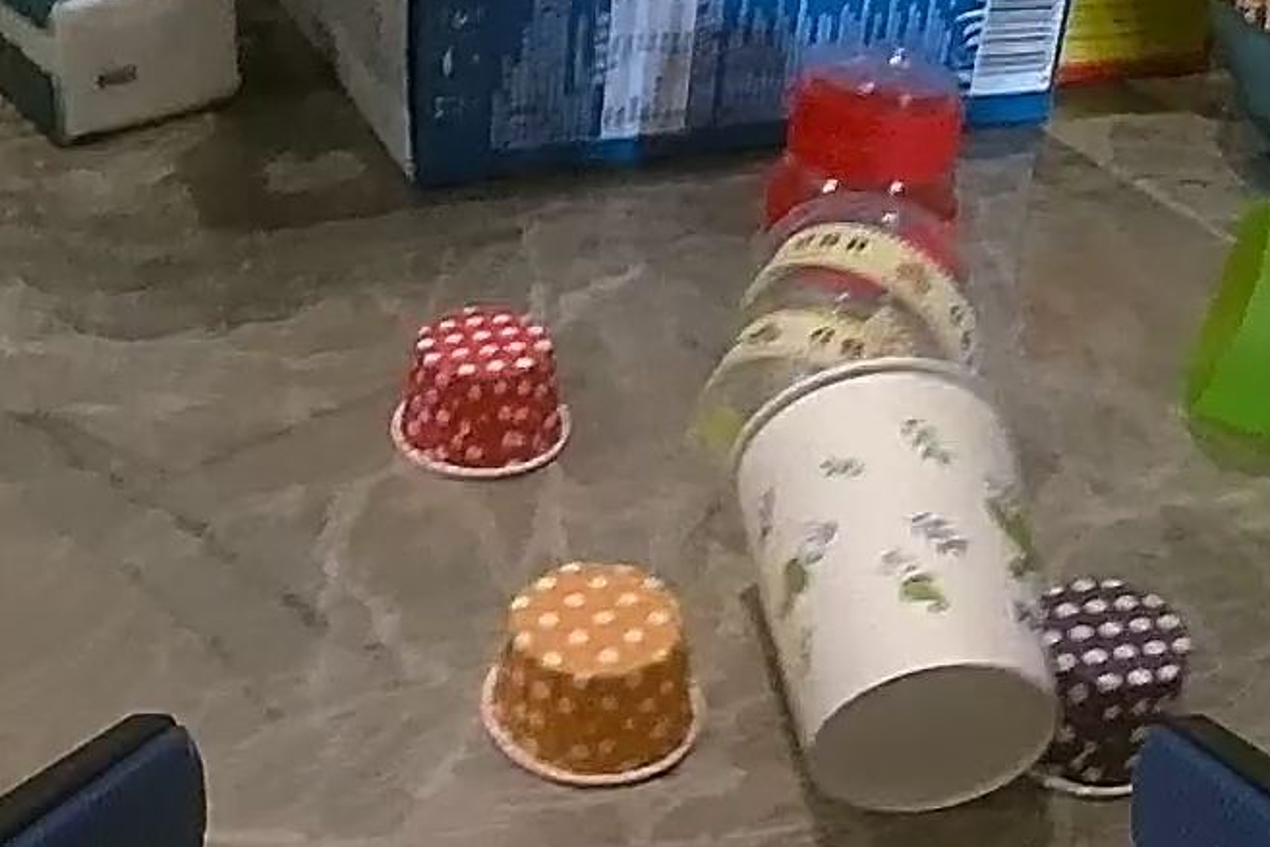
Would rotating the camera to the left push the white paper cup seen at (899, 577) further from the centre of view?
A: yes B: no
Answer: A: yes
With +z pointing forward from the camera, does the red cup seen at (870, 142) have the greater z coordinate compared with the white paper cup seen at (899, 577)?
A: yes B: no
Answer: A: yes
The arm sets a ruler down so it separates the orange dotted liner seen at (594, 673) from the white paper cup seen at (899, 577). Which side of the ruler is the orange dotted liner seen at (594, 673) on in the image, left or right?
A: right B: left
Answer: B: left
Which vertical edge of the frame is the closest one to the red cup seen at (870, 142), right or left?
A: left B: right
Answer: B: right
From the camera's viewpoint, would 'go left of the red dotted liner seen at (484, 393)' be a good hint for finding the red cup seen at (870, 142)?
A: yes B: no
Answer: B: no
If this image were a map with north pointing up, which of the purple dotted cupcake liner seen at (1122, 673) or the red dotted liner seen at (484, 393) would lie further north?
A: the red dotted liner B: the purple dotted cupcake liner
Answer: A: the red dotted liner
